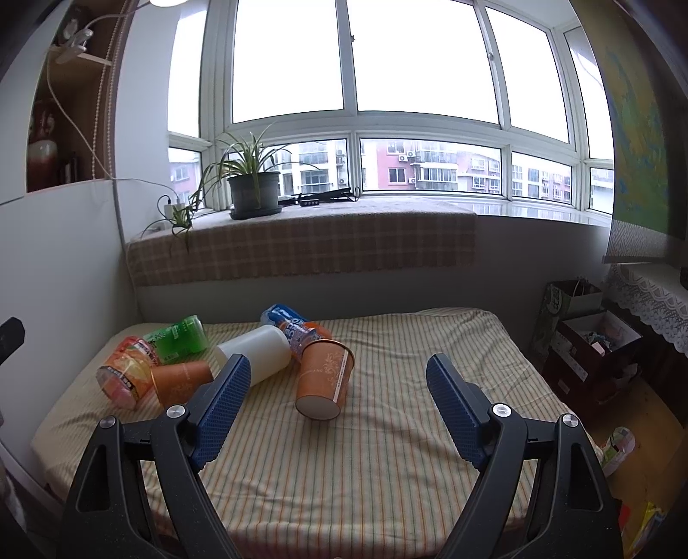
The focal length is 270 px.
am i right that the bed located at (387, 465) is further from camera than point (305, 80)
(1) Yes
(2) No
(2)

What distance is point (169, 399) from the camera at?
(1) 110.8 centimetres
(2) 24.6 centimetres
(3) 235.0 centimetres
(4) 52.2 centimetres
(2)

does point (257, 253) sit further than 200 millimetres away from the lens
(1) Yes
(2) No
(1)

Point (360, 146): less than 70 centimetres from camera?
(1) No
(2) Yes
(1)

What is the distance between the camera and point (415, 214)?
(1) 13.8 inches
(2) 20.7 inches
(2)

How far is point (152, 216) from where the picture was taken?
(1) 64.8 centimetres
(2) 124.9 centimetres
(1)

